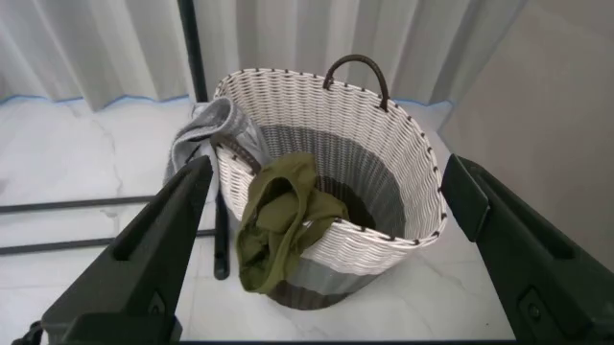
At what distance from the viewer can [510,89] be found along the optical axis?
1006mm

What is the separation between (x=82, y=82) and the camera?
1.179 meters

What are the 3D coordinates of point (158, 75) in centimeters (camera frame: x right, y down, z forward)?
(-58.6, -38.8, 125.5)

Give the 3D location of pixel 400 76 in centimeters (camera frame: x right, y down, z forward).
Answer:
(41.8, -41.0, 133.9)

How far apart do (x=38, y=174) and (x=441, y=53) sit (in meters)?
1.552

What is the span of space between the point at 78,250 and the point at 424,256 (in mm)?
968

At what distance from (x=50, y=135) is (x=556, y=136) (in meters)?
1.650

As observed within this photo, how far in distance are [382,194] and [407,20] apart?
0.781 metres

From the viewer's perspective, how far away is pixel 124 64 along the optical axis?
4.018ft

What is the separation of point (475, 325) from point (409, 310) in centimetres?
17.1

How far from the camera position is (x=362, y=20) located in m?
1.143

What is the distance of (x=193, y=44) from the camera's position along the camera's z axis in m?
0.570

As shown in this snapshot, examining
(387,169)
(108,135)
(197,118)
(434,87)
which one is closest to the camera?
(197,118)

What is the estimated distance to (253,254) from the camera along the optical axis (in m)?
0.468

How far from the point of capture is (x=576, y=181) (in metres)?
0.802

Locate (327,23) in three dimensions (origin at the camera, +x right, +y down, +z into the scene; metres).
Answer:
(0.090, -0.556, 1.169)

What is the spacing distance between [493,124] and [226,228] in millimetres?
953

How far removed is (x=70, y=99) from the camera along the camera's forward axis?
4.199 ft

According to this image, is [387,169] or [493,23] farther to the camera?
[493,23]

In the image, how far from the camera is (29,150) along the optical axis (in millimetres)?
1063

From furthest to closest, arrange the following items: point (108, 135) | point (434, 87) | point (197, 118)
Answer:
point (434, 87)
point (108, 135)
point (197, 118)

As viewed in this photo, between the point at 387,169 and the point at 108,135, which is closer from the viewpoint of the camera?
the point at 387,169
